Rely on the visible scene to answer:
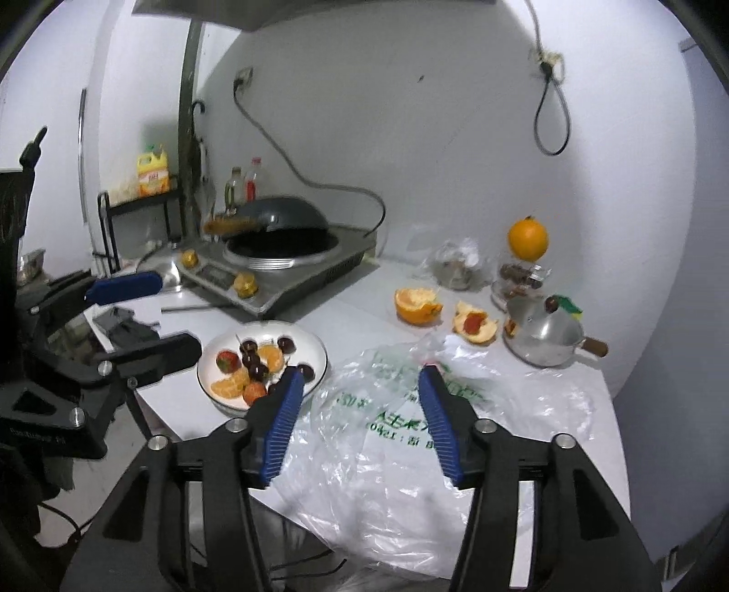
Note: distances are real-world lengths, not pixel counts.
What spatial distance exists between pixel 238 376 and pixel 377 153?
0.661 meters

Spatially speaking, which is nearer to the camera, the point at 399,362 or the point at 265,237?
the point at 399,362

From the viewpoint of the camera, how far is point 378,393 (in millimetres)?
362

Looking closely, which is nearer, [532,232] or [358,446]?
[358,446]

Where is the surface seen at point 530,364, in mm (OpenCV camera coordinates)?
(301, 120, 423)

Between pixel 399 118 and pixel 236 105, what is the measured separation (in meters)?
0.653

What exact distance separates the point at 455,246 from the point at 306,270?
0.342 metres

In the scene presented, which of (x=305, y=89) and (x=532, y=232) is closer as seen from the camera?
(x=532, y=232)

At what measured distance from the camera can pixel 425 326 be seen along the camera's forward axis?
51.7 centimetres

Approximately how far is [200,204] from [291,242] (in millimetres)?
733

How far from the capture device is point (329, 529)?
0.193m

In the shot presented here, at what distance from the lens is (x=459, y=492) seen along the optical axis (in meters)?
0.233

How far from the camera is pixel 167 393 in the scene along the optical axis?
1.021ft

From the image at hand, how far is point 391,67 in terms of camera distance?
0.574 meters

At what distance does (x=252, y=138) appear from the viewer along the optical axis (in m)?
0.843

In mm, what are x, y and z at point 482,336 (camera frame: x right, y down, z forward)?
(220, 70, 470)

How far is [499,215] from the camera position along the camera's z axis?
2.077 ft
